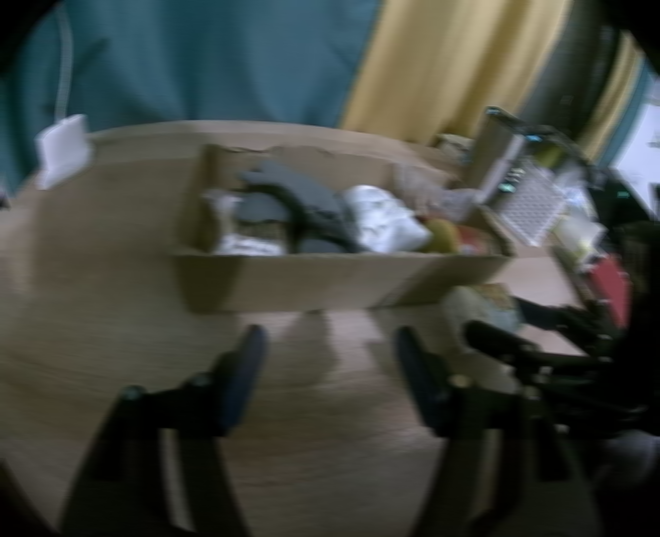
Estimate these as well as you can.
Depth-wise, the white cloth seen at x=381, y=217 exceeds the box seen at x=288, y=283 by 1.8 inches.
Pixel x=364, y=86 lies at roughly 15.1 inches from the camera.
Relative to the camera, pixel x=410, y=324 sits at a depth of 7.6 inches.
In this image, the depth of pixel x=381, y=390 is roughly 6.1 inches.
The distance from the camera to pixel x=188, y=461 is 1.6 inches.
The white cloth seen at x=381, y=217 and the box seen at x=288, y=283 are 3.6 inches apart.
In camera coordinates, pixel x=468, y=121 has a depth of 19.3 inches.
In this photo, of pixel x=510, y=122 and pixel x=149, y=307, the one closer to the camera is pixel x=149, y=307.
